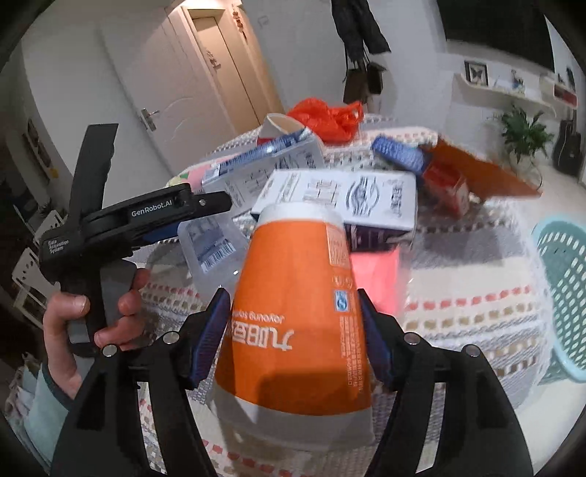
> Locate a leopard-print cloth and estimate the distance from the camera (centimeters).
This image doesn't seem to have a leopard-print cloth in it.
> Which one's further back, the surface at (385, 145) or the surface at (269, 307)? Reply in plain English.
Of the surface at (385, 145) and the surface at (269, 307), the camera is farther from the surface at (385, 145).
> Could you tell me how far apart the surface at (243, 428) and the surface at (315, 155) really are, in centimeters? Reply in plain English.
Between the surface at (243, 428) and the surface at (315, 155), the distance is 23.0cm.
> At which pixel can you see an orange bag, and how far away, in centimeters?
(325, 117), 27.8cm
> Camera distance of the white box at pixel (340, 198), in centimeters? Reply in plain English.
From the look of it, the white box at pixel (340, 198) is 16.0cm from the camera.
